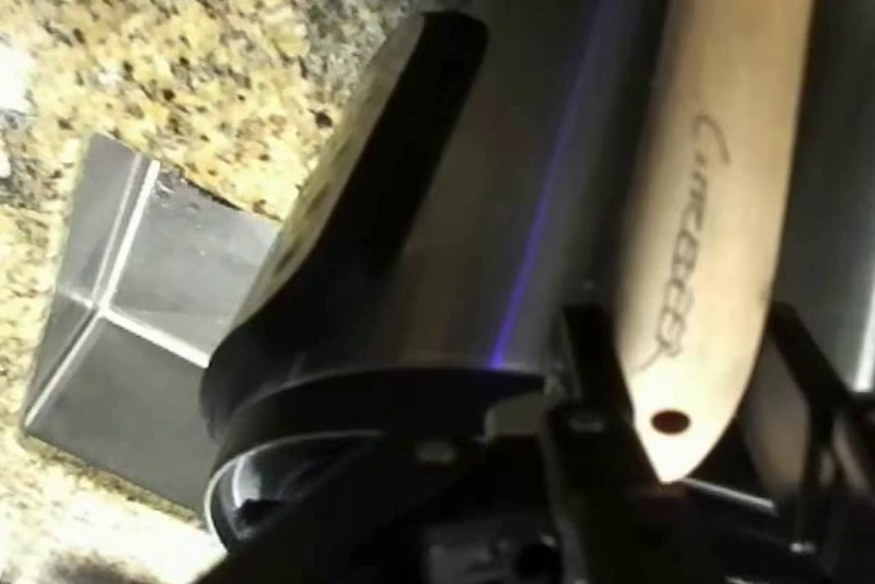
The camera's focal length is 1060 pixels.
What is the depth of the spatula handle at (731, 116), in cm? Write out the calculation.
Physical span ~ 2.1 cm
Edge pixels: (652, 103), (796, 127)
Apparent span = sqrt((796 - 652)**2 + (127 - 103)**2) = 146 px
Depth = focal length * physical span / apparent span = 1060 * 2.1 / 146 = 15.2 cm
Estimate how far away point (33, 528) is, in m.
1.099
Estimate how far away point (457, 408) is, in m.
0.200
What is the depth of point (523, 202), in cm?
23.3
